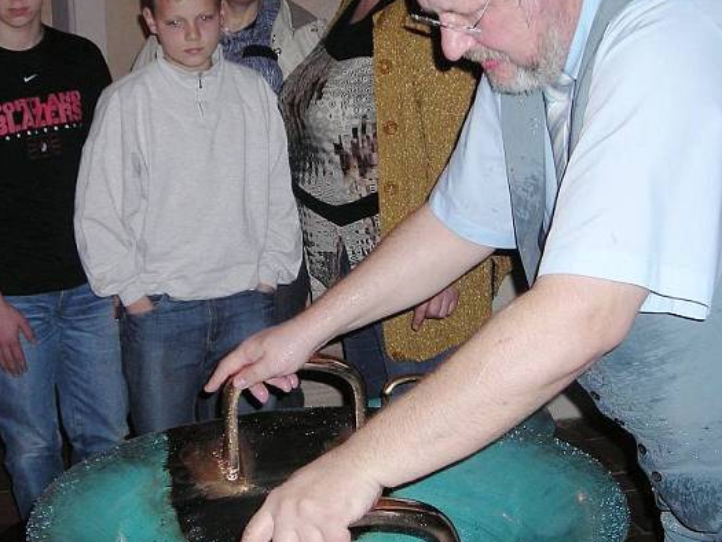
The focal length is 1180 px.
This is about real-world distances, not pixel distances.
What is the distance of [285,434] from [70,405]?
140 centimetres

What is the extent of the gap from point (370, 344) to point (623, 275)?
2024 mm

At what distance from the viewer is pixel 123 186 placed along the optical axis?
10.2ft

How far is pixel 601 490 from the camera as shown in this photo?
1.80 meters

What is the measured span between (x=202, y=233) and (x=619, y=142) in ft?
6.31

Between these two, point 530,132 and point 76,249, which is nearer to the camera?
point 530,132

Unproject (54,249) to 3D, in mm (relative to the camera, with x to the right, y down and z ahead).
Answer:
(-836, -58, 3192)

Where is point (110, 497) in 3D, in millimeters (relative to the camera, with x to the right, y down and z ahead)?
(-404, 365, 1900)

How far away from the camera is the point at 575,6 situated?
1.68 metres

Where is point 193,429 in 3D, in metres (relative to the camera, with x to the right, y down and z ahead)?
(-0.30, 0.28, 2.08)

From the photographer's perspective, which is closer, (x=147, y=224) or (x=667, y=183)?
(x=667, y=183)

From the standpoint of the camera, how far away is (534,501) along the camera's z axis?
6.29ft

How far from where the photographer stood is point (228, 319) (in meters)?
3.19

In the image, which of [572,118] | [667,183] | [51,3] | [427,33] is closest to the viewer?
[667,183]

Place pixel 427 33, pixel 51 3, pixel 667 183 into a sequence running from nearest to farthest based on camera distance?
1. pixel 667 183
2. pixel 427 33
3. pixel 51 3

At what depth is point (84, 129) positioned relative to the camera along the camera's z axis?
3.23 metres

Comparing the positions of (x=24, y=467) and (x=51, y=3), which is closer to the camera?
(x=24, y=467)

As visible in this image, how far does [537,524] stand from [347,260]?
4.98 ft

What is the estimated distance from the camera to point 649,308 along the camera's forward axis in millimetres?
1544

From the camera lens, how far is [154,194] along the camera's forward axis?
10.3 ft

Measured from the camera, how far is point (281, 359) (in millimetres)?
1974

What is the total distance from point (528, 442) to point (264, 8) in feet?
6.70

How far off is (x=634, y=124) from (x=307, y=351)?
79 centimetres
